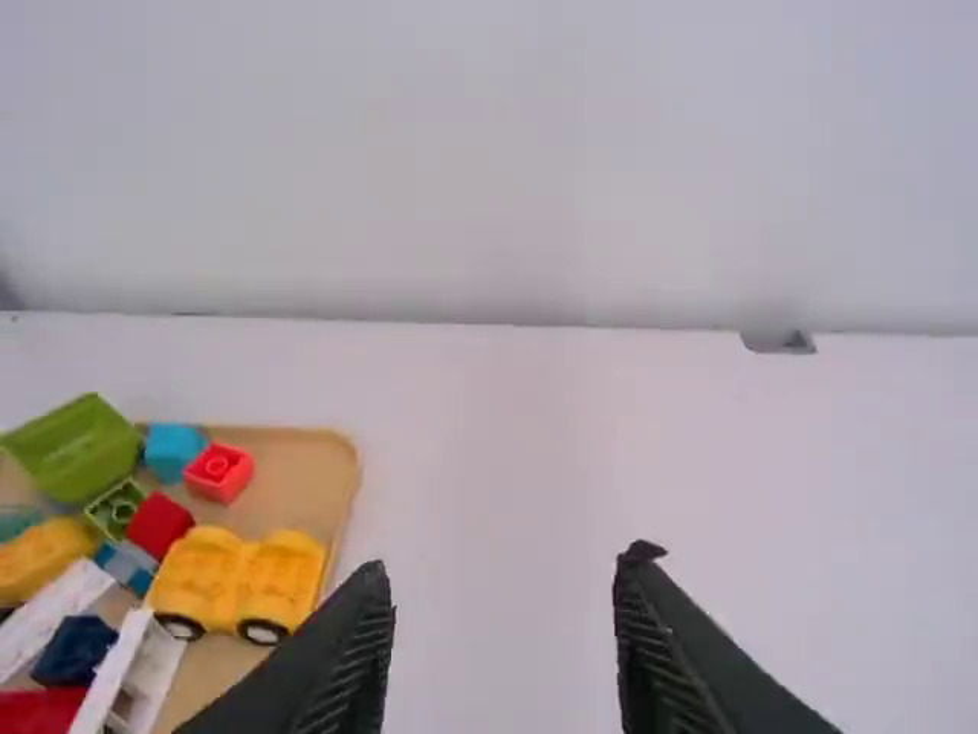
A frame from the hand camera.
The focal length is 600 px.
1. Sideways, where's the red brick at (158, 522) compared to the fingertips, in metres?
0.215 to the left
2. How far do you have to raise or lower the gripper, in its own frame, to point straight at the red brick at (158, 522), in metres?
0.174 down
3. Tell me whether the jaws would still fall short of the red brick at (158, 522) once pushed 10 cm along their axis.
Yes
